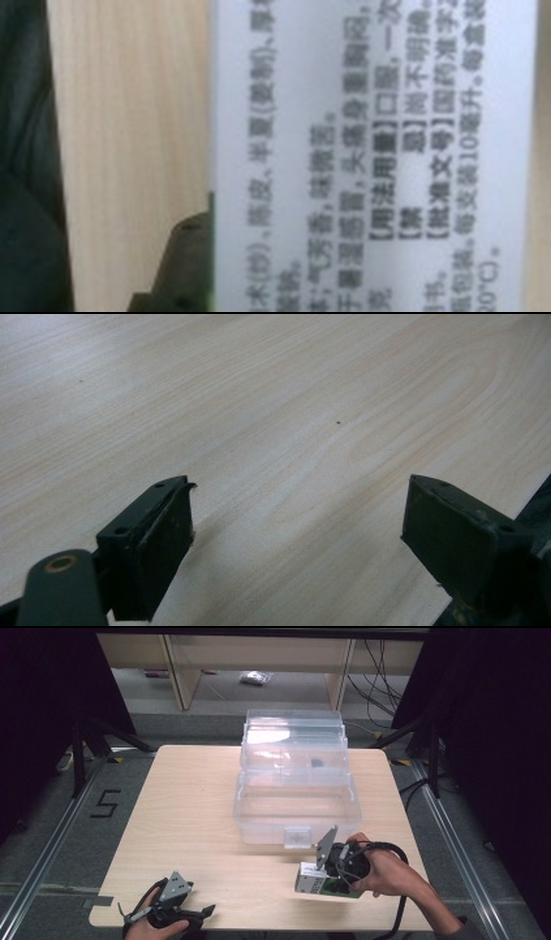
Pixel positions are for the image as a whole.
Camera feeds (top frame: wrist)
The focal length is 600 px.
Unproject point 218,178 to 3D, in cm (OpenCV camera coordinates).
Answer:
(-0.6, 0.2, 6.1)

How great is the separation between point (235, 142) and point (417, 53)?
0.79 inches

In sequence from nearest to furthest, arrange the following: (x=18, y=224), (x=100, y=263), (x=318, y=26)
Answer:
(x=318, y=26)
(x=100, y=263)
(x=18, y=224)

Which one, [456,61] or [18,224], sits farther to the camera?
[18,224]

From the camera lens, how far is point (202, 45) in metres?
0.202

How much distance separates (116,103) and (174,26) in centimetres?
3.2

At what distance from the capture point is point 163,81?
201 millimetres

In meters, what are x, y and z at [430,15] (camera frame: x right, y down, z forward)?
(0.015, -0.014, 0.061)

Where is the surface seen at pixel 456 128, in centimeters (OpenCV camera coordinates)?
(1.8, -0.3, 6.2)

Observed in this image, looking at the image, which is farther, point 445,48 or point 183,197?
point 183,197

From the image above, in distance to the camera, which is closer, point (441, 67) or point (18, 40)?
point (441, 67)

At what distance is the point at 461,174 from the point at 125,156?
0.154 m

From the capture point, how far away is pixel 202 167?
201 mm

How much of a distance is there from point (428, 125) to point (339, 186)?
0.011m

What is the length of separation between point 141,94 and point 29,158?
0.400 feet

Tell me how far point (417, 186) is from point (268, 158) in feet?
0.051

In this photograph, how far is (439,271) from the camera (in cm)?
6.3

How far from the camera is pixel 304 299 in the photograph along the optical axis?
6.2 centimetres

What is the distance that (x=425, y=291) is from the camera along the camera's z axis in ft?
0.207

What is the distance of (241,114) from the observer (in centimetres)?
6.1

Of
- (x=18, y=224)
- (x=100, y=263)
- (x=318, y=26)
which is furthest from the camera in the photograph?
(x=18, y=224)

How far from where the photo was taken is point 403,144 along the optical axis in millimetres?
62

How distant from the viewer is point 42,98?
29.8 cm
